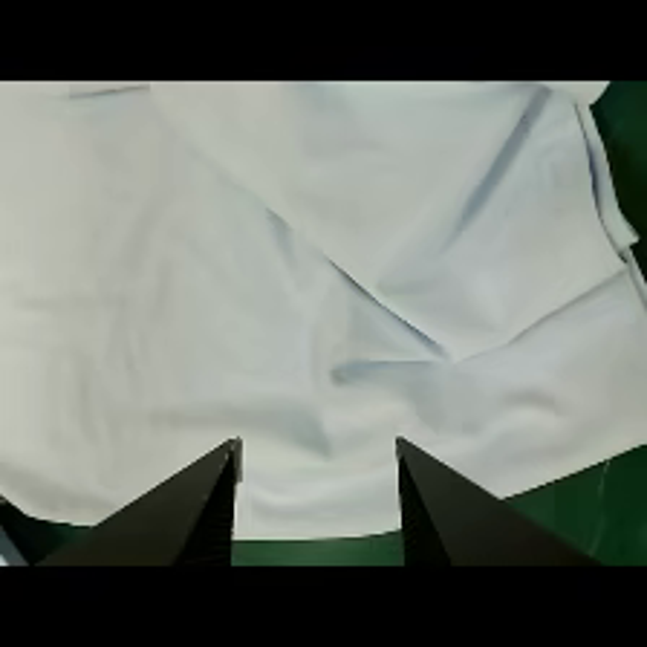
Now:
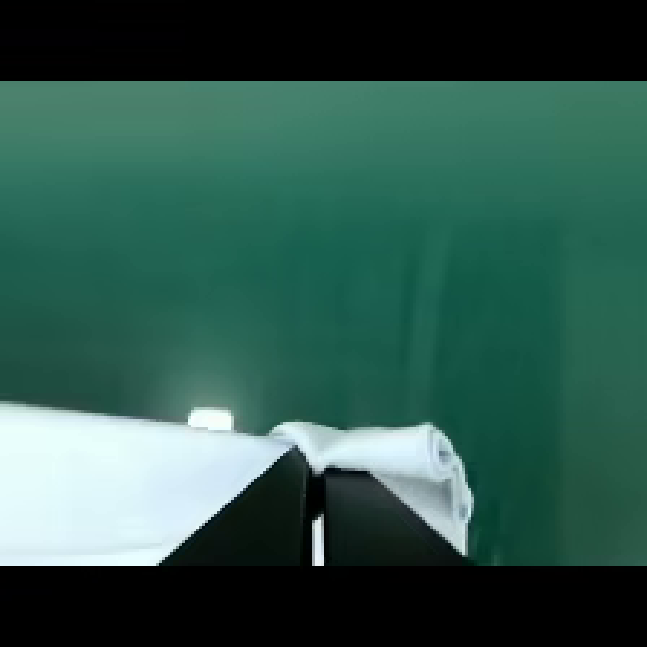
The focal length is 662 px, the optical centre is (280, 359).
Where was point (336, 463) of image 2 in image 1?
moved
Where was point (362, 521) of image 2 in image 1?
on the gripper
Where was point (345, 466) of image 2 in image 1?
moved
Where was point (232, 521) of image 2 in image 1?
on the gripper
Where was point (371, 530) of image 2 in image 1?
on the gripper
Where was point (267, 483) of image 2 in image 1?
on the gripper
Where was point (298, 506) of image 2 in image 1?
on the gripper
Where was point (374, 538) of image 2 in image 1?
on the gripper
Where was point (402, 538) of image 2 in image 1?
on the gripper
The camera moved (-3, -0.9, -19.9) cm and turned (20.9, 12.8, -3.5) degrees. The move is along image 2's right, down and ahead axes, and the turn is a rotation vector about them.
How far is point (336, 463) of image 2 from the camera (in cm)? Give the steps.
Same point in image 1: it moved, so can't triangulate
Estimated depth ≈ 15.8 cm
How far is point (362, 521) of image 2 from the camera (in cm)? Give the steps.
Same point in image 1: it moves with the camera, so can't triangulate
Estimated depth ≈ 13.1 cm
